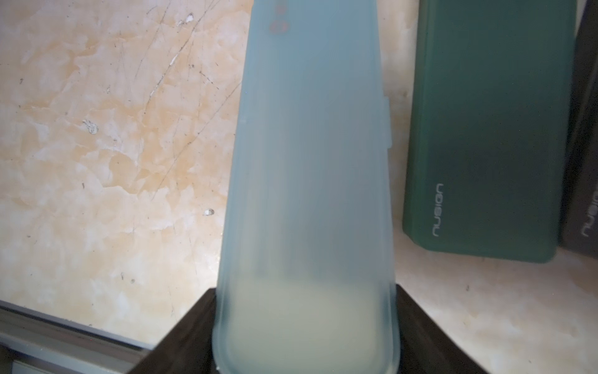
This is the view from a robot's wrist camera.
Before grasping the labelled case seen at <495, 53>, what lateral and vertical alignment move is needed? Roughly is fine. Needs 10cm right and 10cm up to point at the labelled case seen at <495, 53>.
How much more forward travel do the fingers need to be level with the labelled case seen at <495, 53>? Roughly is fine. About 7cm, forward only.
